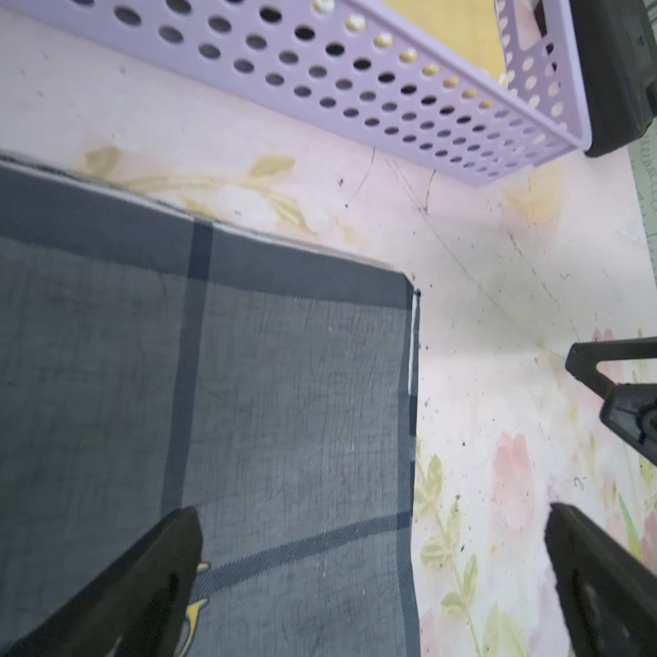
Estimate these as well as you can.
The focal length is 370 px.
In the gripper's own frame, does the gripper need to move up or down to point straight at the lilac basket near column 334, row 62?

up

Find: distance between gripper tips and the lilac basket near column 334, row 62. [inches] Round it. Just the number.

7

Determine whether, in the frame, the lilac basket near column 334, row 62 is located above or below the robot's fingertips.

above

